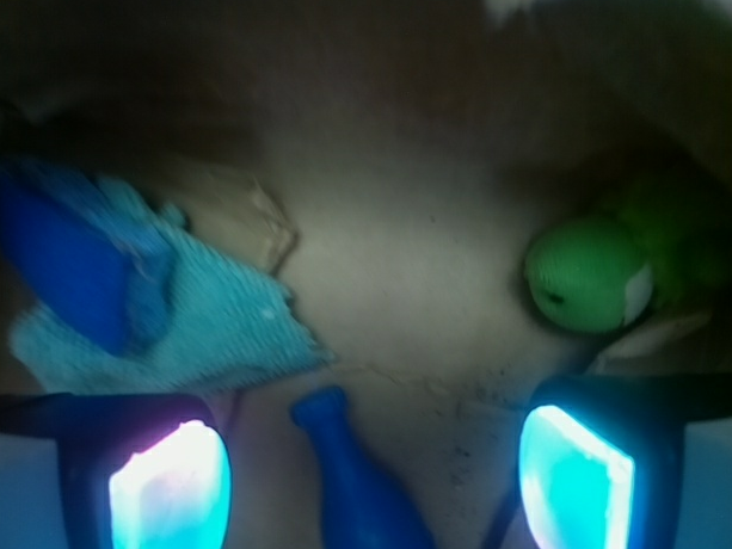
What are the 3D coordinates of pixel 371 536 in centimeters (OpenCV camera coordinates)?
(0.2, 7.8, 11.4)

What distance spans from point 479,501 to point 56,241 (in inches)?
6.04

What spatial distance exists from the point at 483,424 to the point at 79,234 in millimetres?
133

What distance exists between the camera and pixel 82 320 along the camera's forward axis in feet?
0.299

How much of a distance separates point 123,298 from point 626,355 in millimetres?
141

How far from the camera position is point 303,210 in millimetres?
123

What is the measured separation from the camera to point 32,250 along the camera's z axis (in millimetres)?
90

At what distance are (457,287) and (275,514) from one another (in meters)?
0.102

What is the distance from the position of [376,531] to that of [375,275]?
0.078m

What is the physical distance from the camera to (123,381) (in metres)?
0.100

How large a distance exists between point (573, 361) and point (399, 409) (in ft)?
0.203

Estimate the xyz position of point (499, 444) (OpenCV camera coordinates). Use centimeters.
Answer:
(4.7, 5.9, 13.6)

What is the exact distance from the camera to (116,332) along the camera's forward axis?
0.302 ft

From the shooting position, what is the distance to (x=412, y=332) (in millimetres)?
131

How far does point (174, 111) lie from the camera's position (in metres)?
0.112

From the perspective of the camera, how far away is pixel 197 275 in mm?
107

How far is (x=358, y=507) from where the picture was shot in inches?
4.61

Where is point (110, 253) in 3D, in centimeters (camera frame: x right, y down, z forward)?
(-6.0, -0.5, 8.8)
